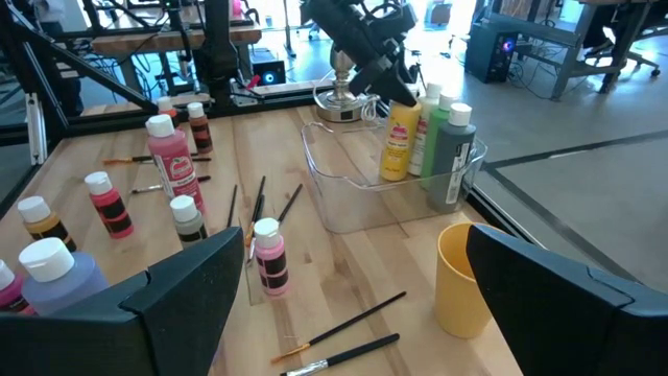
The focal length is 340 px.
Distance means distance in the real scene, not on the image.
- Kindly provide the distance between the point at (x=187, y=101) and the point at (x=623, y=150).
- ~109.2 inches
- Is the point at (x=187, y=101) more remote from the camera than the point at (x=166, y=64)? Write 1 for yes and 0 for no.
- 0
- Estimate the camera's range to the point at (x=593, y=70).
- ~119.9 inches
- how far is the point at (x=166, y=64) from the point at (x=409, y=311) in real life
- ~107.8 inches
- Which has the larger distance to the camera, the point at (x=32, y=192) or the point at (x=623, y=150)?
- the point at (x=623, y=150)
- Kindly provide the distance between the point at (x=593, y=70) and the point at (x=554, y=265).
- ~154.2 inches
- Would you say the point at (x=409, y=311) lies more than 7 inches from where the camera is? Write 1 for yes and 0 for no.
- 1
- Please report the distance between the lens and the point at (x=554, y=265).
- ~3.0 inches
